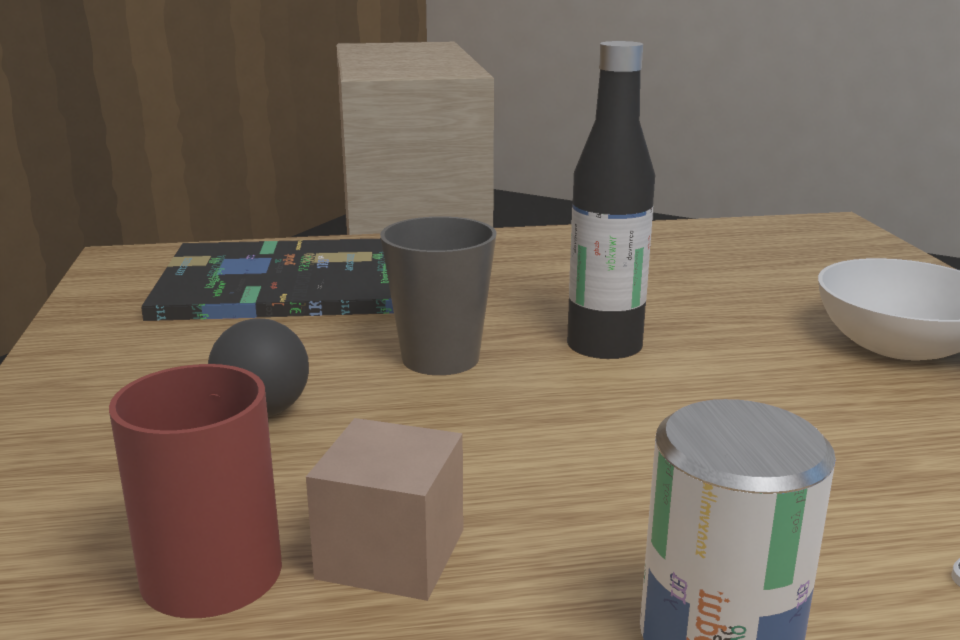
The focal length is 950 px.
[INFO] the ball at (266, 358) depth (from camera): 24.0 in
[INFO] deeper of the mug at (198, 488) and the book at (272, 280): The book
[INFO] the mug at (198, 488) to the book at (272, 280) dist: 17.2 in
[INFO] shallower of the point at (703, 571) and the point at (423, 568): The point at (703, 571)
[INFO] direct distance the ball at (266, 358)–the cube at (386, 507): 7.5 in
